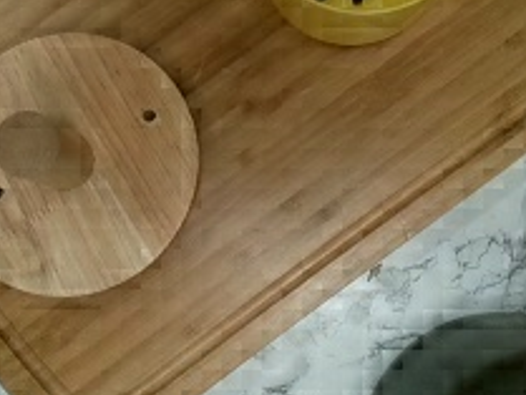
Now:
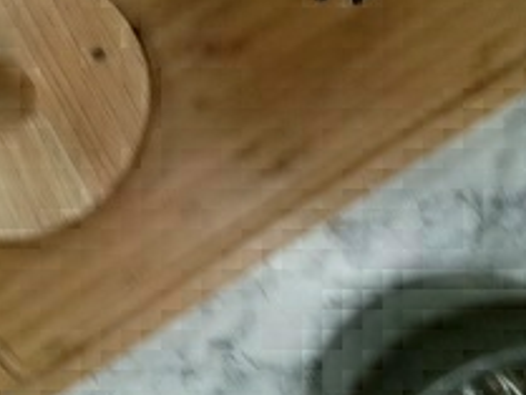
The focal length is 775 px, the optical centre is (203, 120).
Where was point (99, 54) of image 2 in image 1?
[149, 114]
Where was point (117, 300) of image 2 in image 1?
[175, 347]
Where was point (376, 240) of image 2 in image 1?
[415, 282]
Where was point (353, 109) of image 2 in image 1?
[389, 159]
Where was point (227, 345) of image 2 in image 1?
[281, 391]
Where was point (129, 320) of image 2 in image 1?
[187, 366]
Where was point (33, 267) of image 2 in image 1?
[95, 319]
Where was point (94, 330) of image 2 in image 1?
[154, 377]
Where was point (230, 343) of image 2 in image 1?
[284, 388]
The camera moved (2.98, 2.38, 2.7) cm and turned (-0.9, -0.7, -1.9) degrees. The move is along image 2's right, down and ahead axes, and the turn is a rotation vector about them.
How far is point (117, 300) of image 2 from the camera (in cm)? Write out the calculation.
In image 1: (175, 347)
Lens distortion: small
With the camera's turn undone = (175, 347) rotated by (0.9, 0.7, 1.9) degrees = (177, 333)
Disparity in x = 177 - 117 = 60 px
Pixels from centre = 177 - 203 = -26 px
Depth = (focal length * move right - pixels from centre * move ahead) / disparity = (775 * 2.98 - (-26) * 2.7) / 60 = (2309.5 - (-70.2)) / 60 = 2379.7 / 60 = 39.7 cm
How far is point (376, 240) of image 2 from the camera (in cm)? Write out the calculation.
In image 1: (415, 282)
Lens distortion: small
With the camera's turn undone = (415, 282) rotated by (0.9, 0.7, 1.9) degrees = (419, 277)
Disparity in x = 419 - 376 = 43 px
Pixels from centre = 419 - 203 = 216 px
Depth = (focal length * move right - pixels from centre * move ahead) / disparity = (775 * 2.98 - 216 * 2.7) / 43 = (2309.5 - 583.2) / 43 = 1726.3 / 43 = 40.1 cm
